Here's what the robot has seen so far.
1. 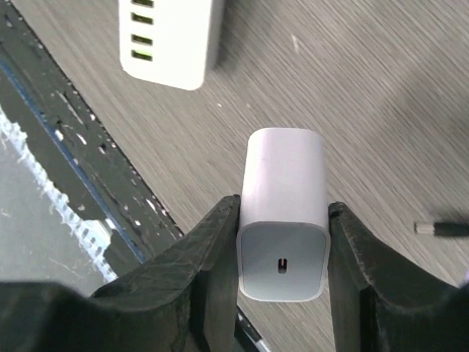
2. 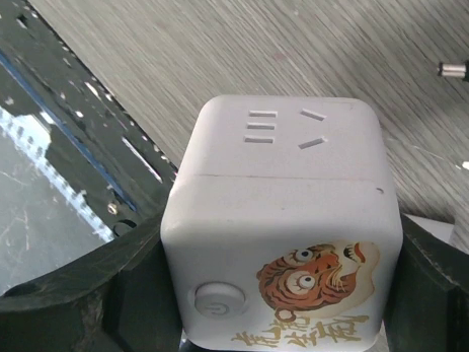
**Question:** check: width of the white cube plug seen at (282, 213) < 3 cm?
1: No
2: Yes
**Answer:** 1

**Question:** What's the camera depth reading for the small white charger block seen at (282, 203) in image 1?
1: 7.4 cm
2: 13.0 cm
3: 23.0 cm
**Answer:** 2

